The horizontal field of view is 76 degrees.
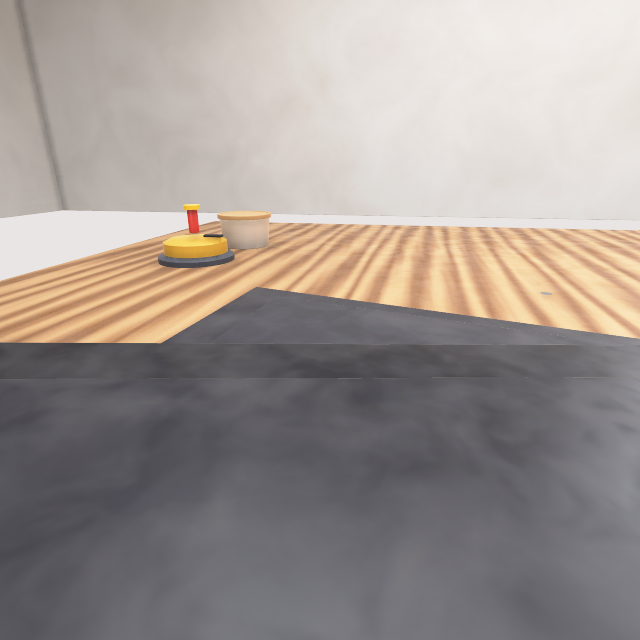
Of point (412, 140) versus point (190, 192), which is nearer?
point (412, 140)

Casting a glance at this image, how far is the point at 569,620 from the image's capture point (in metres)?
0.104

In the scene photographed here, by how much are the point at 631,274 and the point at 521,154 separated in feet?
4.362

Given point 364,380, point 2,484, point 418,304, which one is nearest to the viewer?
point 2,484

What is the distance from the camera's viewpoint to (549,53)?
5.485ft

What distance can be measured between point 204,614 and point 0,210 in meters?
2.516

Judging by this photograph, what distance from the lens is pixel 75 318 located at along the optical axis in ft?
1.692

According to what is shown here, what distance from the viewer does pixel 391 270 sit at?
0.745 m

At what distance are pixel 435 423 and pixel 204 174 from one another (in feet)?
7.237

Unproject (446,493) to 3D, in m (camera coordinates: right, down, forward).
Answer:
(0.044, 0.060, 0.143)

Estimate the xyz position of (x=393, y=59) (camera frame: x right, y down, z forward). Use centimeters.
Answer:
(31.9, -113.1, 178.9)

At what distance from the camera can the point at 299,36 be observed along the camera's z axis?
1.831 m

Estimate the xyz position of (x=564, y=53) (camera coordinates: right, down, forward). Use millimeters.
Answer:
(986, -1075, 1662)

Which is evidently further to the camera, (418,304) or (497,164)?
(497,164)

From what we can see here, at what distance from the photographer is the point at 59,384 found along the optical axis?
0.199 meters

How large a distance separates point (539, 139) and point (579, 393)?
1949 mm

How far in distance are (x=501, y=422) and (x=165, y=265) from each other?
2.371ft

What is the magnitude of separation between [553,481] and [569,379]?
0.093m

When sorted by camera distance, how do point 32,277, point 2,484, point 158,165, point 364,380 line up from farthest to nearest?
point 158,165, point 32,277, point 364,380, point 2,484

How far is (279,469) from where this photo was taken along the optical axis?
15.1cm

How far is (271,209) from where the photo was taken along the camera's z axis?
2.124 metres

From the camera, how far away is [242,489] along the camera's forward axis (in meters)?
0.141

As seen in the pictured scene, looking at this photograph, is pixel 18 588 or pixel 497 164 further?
pixel 497 164
